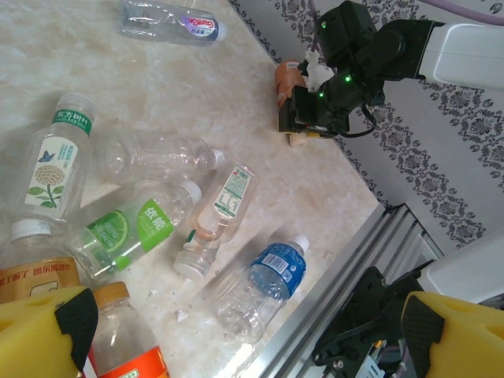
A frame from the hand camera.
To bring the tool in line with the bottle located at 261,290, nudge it right.
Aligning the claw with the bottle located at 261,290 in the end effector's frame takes 1.6 centimetres right and 19.8 centimetres down.
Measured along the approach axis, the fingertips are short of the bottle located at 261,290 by 21.2 centimetres.
